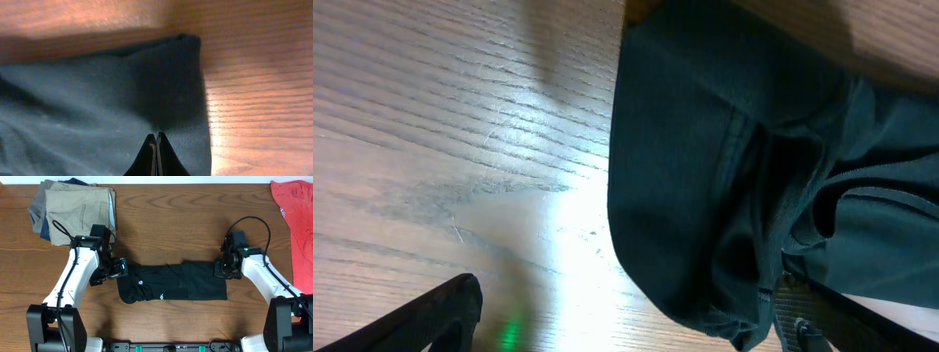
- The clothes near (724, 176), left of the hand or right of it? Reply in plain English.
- To bring the tool in line with the clothes near (724, 176), nudge it right.
